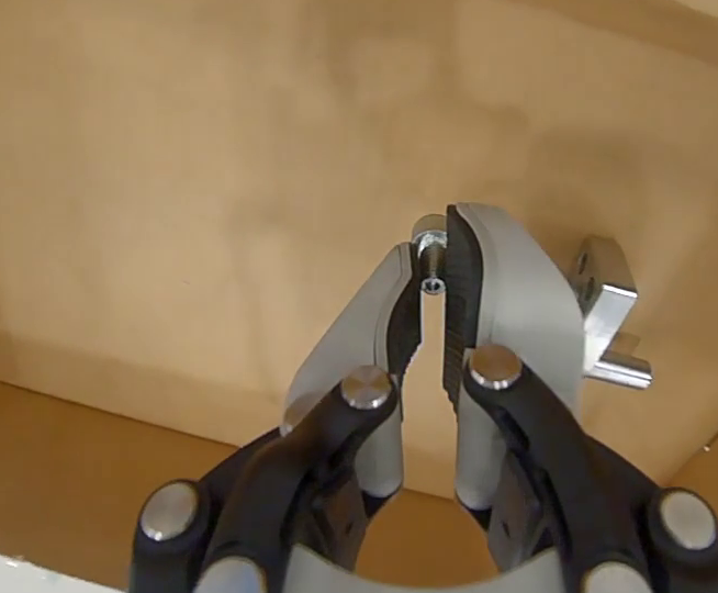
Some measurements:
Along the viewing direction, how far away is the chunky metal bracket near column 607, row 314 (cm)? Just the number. 13
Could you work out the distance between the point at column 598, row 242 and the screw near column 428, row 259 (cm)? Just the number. 5
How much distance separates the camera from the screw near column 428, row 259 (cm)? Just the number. 13
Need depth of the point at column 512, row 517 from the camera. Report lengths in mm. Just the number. 85
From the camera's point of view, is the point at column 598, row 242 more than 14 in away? no
